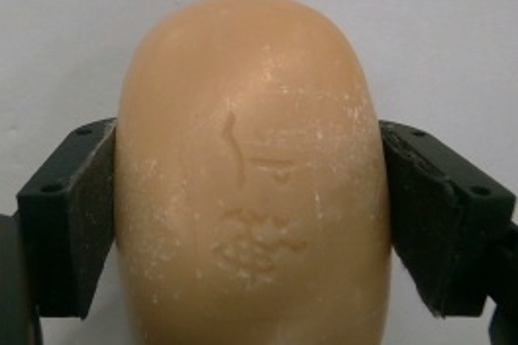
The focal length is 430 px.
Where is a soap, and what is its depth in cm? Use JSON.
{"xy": [252, 216], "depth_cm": 7.8}
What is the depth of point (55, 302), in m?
0.076
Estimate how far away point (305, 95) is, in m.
0.084
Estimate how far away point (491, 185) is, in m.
0.074
